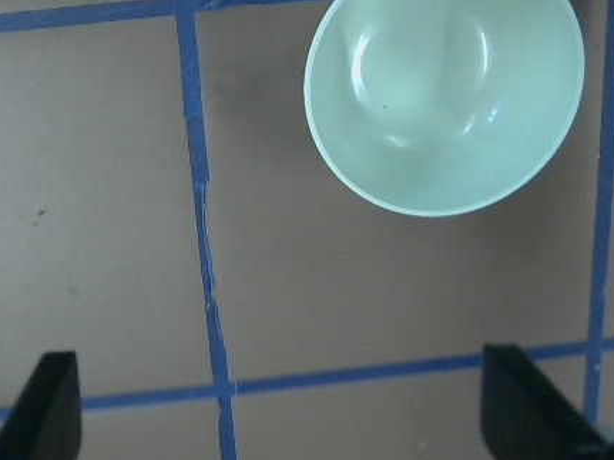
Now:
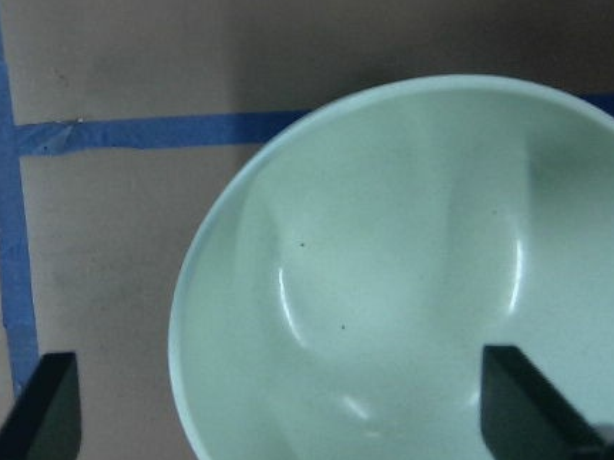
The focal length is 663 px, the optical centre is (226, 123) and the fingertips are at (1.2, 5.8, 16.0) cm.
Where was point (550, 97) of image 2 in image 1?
out of view
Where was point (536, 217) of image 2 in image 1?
[493, 28]
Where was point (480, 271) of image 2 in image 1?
[464, 66]
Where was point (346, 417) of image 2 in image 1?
[392, 147]
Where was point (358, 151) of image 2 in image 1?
out of view
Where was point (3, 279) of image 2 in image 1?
[184, 88]
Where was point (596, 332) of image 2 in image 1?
[529, 90]
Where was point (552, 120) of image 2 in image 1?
out of view
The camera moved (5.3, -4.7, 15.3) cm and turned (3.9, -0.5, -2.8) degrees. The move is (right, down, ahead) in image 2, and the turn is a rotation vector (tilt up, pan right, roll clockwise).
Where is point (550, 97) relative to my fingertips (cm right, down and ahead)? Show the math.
Match in image 1: out of view, so can't triangulate
Depth ≈ 15.2 cm
Right of the camera = (x − centre x) × depth ÷ focal length = (550 − 226) × 15.2 ÷ 663 = 7.4 cm
Down from the camera = (y − centre y) × depth ÷ focal length = (97 − 123) × 15.2 ÷ 663 = -0.6 cm
Offset = (right, down, depth) − fingertips = (7.4, -0.6, 15.2) − (1.2, 5.8, 16.0) = (6.2, -6.4, -0.8) cm
Between the fingers? no
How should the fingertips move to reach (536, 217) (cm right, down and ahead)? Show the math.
Match in image 1: (493, 28)
Lens distortion: small
Without the rotation = (493, 28) rotated by (-3.9, 0.5, 2.8) degrees = (501, 87)
Shift in y = 87 − 217 = -130 px
Pixels from centre = 87 − 123 = -36 px
Depth = (focal length × move down − pixels from centre × move ahead) ÷ shift = (663 × (-4.7) − (-36) × 15.3) ÷ (-130) = (-3116.1 − (-550.8)) ÷ (-130) = -2565.3 ÷ (-130) = 19.7 cm
Right of the camera = (x − centre x) × depth ÷ focal length = (536 − 226) × 19.7 ÷ 663 = 9.2 cm
Down from the camera = (y − centre y) × depth ÷ focal length = (217 − 123) × 19.7 ÷ 663 = 2.8 cm
Offset = (right, down, depth) − fingertips = (9.2, 2.8, 19.7) − (1.2, 5.8, 16.0) = (8.0, -3.0, 3.7) cm
Between the fingers? no
